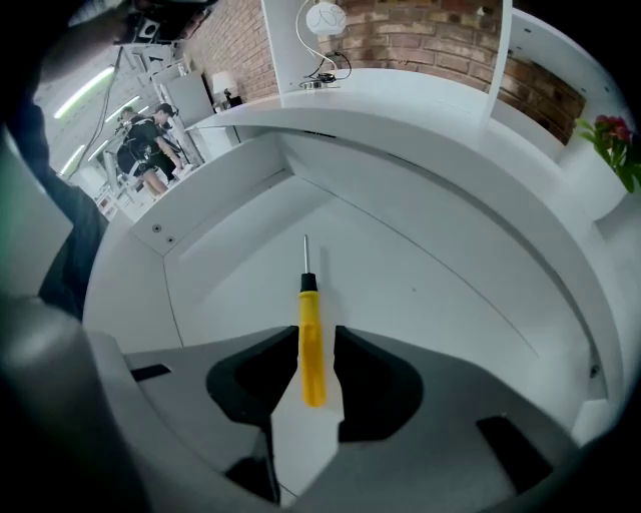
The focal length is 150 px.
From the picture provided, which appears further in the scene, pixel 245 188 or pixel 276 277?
pixel 245 188

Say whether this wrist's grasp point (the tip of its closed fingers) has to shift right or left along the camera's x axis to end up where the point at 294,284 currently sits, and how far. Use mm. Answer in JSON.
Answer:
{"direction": "left", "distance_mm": 21}

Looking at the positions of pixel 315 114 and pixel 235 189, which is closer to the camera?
pixel 315 114

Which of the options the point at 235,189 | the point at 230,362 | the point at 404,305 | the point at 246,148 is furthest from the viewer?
the point at 235,189

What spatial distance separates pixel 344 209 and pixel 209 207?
23.0 cm

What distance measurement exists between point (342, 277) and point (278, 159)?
25.6cm

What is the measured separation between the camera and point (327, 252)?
0.172 metres

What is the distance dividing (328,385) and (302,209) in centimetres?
21.0

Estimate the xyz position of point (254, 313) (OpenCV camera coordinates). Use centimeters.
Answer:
(-7.0, 6.3, 14.4)

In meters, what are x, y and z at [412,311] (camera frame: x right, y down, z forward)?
(0.086, 0.055, 0.126)

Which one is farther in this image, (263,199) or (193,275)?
(263,199)

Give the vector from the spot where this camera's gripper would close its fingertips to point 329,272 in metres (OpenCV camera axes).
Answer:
(0.015, -0.033, 0.053)

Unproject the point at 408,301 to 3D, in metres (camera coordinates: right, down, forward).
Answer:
(0.084, 0.047, 0.132)

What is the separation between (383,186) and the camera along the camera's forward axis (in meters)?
0.148

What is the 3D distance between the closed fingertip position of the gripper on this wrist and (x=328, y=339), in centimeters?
3.4

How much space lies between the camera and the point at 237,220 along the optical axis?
0.720ft

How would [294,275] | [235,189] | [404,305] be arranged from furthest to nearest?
[235,189]
[294,275]
[404,305]

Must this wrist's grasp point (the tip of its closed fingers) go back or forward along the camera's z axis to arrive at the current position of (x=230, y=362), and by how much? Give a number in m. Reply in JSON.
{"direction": "back", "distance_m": 0.054}

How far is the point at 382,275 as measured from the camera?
149 millimetres

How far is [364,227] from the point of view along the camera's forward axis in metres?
0.183

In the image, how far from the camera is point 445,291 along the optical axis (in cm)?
12.9

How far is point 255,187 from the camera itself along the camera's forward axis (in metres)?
0.261

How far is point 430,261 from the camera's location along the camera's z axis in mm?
149

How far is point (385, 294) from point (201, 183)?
0.988 ft

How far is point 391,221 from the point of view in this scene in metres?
0.172

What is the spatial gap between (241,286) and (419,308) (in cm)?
19.1
